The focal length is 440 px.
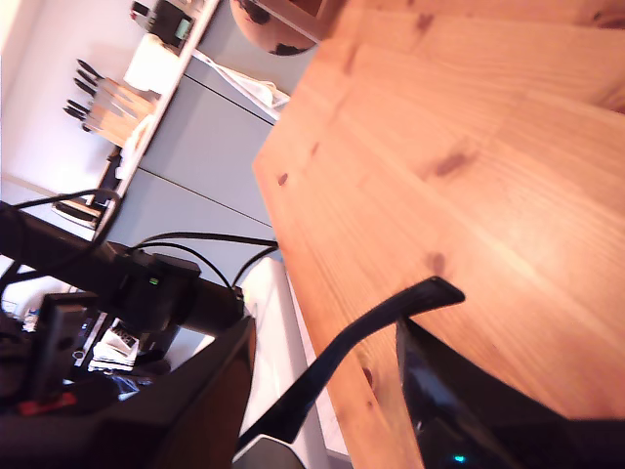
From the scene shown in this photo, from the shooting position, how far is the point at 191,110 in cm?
270.4

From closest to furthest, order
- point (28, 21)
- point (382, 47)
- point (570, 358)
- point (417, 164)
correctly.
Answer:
point (570, 358), point (417, 164), point (382, 47), point (28, 21)

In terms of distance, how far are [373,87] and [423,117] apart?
152mm

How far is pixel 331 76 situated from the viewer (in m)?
0.709

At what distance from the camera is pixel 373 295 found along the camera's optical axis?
0.367m

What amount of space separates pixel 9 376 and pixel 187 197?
2.844 metres

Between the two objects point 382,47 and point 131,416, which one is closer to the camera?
point 131,416

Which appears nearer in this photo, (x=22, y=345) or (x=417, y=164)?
(x=22, y=345)

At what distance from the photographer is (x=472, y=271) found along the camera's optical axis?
0.288 m

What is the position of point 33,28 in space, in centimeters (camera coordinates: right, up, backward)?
(-186.5, 135.9, -287.9)

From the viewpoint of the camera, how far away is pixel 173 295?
475 millimetres

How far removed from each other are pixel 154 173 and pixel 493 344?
2.852m

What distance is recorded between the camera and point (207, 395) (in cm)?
9.0

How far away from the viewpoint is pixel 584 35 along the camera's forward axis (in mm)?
289

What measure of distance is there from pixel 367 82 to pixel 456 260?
1.131 feet

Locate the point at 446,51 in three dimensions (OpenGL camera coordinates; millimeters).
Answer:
(125, 182, -436)

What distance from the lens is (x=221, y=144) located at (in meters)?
2.806

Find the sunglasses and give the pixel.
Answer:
(371,327)
